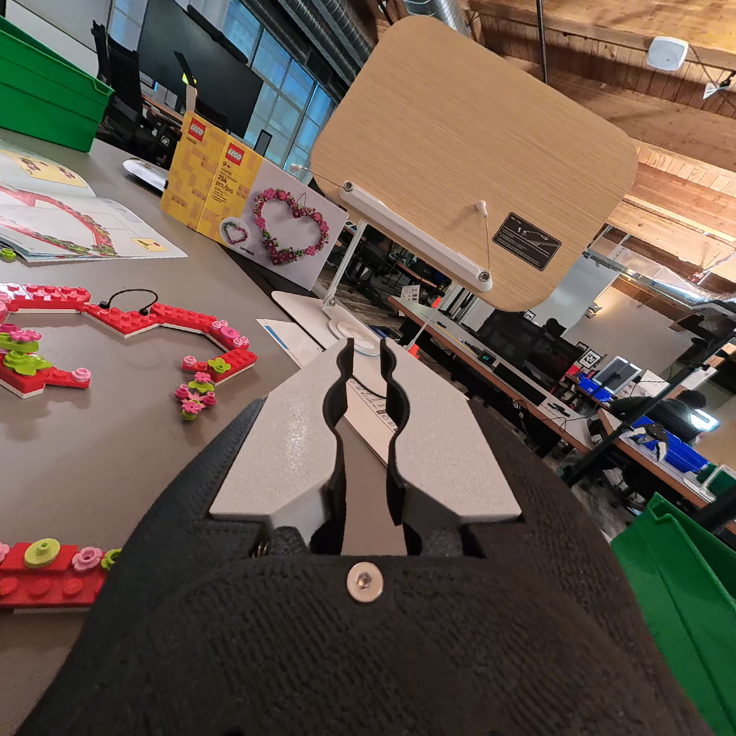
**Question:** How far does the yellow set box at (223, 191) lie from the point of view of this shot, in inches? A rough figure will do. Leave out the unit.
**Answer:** 18

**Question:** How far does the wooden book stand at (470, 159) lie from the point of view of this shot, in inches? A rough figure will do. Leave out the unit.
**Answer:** 14

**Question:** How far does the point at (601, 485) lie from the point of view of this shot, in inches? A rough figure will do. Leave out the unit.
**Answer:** 133

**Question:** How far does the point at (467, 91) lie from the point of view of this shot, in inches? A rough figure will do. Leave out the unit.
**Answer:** 14

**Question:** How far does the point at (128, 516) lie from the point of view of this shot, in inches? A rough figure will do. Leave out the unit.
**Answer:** 5

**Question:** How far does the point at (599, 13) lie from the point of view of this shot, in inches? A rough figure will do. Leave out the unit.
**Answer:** 97

